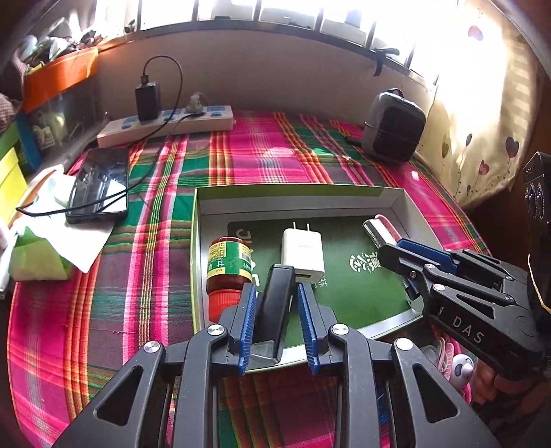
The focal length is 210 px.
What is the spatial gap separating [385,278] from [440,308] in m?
0.111

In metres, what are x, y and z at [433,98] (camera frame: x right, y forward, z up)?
(0.453, 0.383, 0.389)

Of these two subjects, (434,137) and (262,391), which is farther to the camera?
(434,137)

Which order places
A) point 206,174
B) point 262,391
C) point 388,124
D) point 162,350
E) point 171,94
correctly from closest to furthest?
1. point 162,350
2. point 262,391
3. point 206,174
4. point 388,124
5. point 171,94

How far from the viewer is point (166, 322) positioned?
130 mm

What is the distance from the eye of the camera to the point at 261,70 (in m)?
0.369

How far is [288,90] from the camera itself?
412 mm

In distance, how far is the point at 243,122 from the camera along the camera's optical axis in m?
0.359

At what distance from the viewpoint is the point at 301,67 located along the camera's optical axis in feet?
1.221

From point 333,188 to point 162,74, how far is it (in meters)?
0.456

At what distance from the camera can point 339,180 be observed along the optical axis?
0.277 m

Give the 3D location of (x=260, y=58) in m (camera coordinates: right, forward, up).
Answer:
(-0.032, 0.346, 0.385)

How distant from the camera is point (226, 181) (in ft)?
0.765

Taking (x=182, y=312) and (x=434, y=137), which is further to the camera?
(x=434, y=137)

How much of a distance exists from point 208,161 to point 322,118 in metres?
0.340

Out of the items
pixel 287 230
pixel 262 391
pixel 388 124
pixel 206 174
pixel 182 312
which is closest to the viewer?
pixel 262 391

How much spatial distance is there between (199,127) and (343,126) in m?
0.330

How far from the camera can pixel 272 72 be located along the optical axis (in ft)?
1.232

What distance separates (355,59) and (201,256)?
1.778 feet

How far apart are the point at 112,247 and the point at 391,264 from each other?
0.790 ft

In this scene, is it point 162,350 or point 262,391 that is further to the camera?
point 262,391

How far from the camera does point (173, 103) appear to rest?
0.383 m

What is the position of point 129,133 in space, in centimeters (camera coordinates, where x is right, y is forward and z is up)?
(-24.1, 26.2, 16.7)
